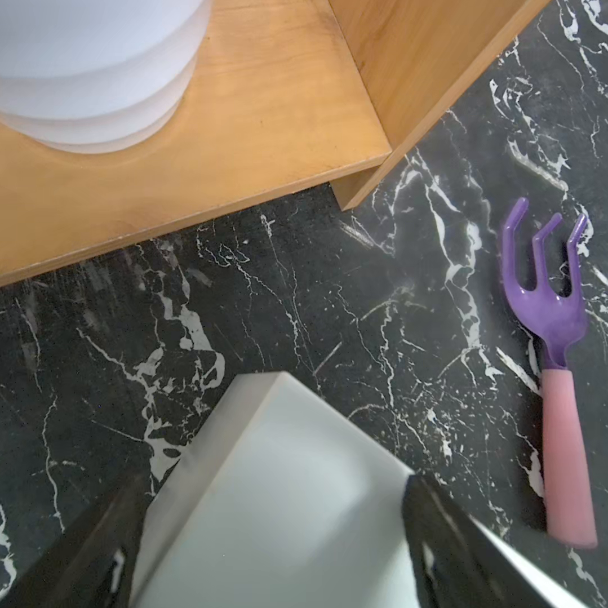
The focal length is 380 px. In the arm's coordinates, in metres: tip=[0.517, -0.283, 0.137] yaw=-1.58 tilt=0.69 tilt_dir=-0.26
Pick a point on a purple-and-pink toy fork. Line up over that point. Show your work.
Purple-and-pink toy fork: at (553, 315)
Where the gripper would land: (276, 497)
Gap right in the picture ≈ 0.225 m
Gap up in the picture ≈ 0.062 m
Picture right, in the arm's axes = (cos(yaw), sin(yaw)) = (cos(-1.58), sin(-1.58)) = (-0.009, -1.000)
Picture up, in the arm's axes = (-sin(yaw), cos(yaw)) = (1.000, -0.009)
Move = gap right × picture right + gap up × picture up = 0.225 × (-0.009, -1.000) + 0.062 × (1.000, -0.009) = (0.060, -0.226) m
Target = tip + move = (0.517, -0.283) + (0.060, -0.226) = (0.577, -0.509) m
Length of the move = √(0.060² + (-0.226)²) = 0.234 m
Lined up already (within 0.02 m)? 0.234 ≥ 0.02, so no
